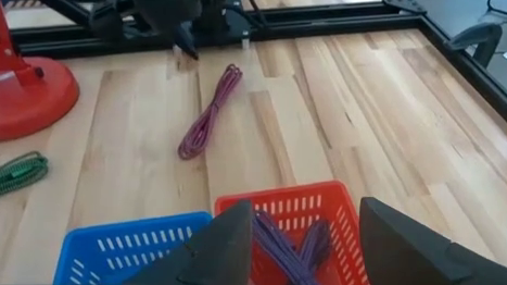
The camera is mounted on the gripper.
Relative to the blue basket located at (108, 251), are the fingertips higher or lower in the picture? higher
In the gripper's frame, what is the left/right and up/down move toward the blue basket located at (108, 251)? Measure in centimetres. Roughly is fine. left: 15 centimeters; down: 12 centimeters
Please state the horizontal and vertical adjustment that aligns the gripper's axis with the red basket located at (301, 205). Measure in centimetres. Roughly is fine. right: 1 centimeter; down: 10 centimeters
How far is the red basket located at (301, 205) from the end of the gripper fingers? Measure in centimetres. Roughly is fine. about 21 centimeters
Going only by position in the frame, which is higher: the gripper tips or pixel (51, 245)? the gripper tips
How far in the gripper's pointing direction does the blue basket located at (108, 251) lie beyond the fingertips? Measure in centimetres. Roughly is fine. about 15 centimeters
